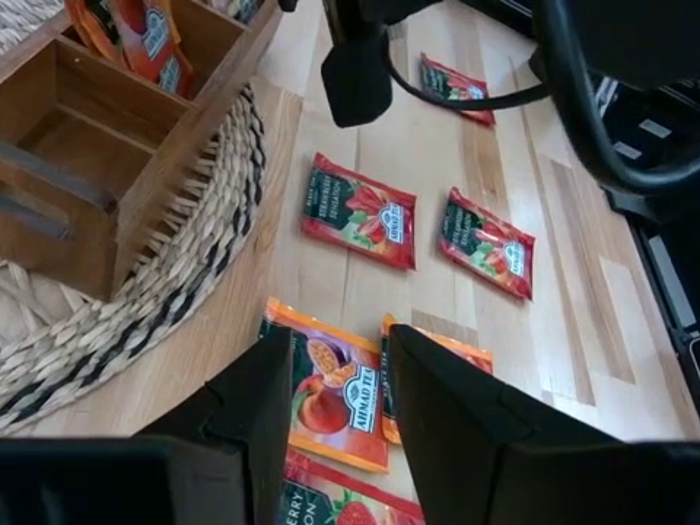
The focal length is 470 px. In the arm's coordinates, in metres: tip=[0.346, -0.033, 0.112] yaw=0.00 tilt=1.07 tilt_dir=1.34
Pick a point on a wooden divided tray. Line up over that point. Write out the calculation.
Wooden divided tray: at (91, 140)
Where the gripper would land: (220, 471)
Error right in the image ≈ -0.086 m
Error up in the image ≈ 0.139 m
Image right, in the arm's axes = (cos(yaw), sin(yaw)) = (cos(0.00), sin(0.00)) = (1.000, 0.000)
Image up, in the arm's axes = (-sin(yaw), cos(yaw)) = (0.000, 1.000)
Move = error right × image right + error up × image up = -0.086 × (1.000, 0.000) + 0.139 × (0.000, 1.000) = (-0.086, 0.139) m
Goal = tip + move = (0.346, -0.033) + (-0.086, 0.139) = (0.260, 0.106) m
Length of the move = √((-0.086)² + 0.139²) = 0.163 m
Already lined up (within 0.02 m)? 0.163 ≥ 0.02, so no
